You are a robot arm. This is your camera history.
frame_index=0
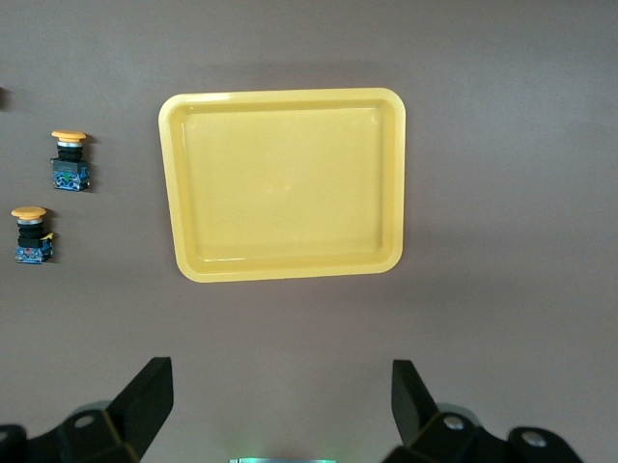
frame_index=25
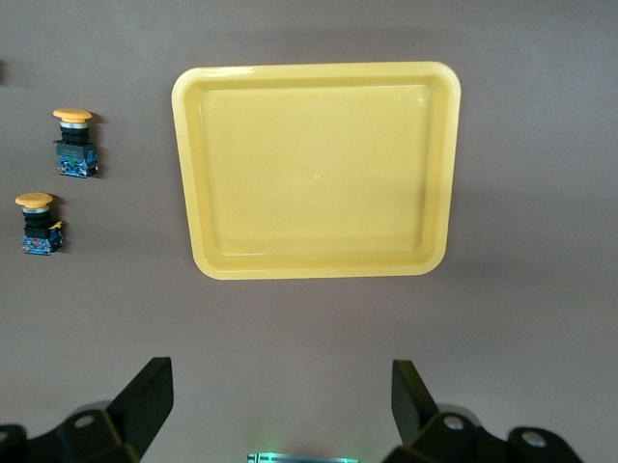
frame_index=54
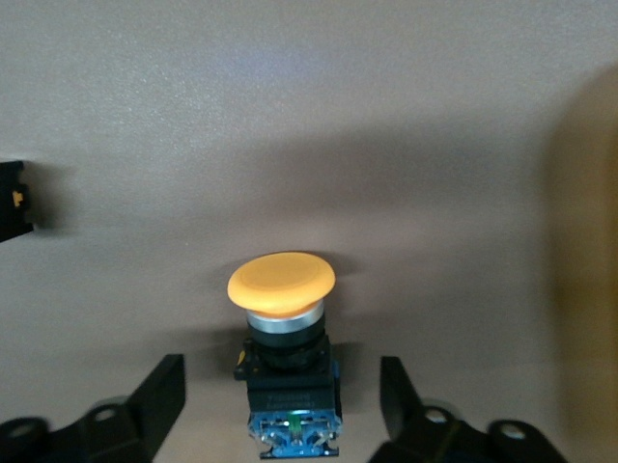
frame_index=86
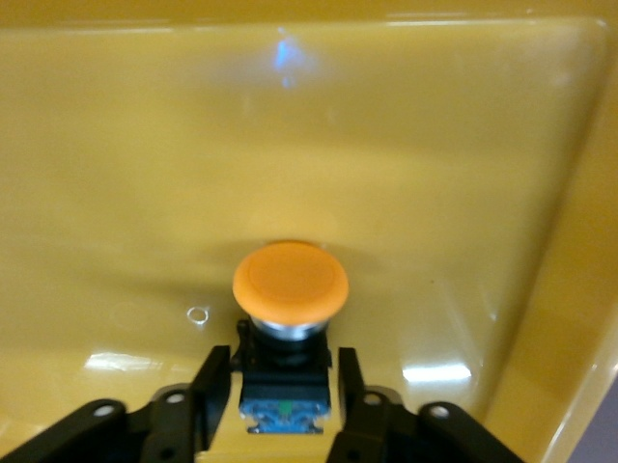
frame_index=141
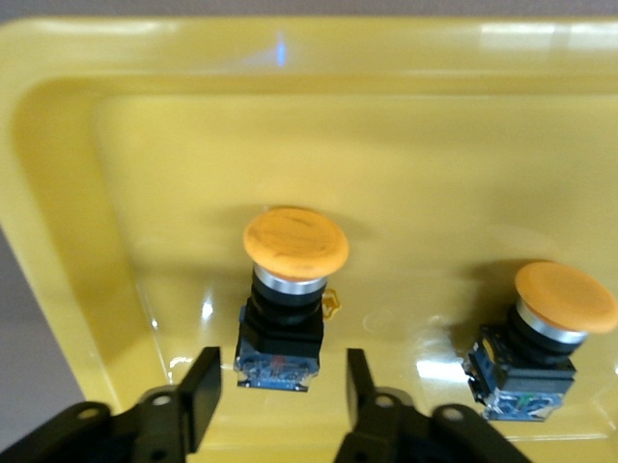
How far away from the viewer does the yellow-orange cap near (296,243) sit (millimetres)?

137 millimeters

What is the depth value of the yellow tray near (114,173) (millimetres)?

144 millimeters

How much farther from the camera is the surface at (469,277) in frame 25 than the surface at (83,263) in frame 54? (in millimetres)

376 millimeters

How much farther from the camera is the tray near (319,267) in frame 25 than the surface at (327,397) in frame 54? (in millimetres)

368 millimeters

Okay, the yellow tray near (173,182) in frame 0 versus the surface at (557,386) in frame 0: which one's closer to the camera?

The yellow tray near (173,182) in frame 0

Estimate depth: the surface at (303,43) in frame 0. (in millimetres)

506 millimeters

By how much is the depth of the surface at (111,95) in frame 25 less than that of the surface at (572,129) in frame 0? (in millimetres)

100 millimeters

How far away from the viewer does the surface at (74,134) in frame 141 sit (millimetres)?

126 millimeters

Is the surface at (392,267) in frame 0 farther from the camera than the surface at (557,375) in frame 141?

Yes

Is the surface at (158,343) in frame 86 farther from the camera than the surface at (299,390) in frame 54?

Yes

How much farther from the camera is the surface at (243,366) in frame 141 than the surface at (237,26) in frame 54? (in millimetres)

29 millimeters

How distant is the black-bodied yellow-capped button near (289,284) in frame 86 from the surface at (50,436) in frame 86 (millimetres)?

76 millimeters

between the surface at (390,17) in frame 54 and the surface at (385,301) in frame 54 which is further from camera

The surface at (385,301) in frame 54

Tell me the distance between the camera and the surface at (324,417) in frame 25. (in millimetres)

620 millimeters

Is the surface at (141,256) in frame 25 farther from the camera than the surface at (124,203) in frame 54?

Yes

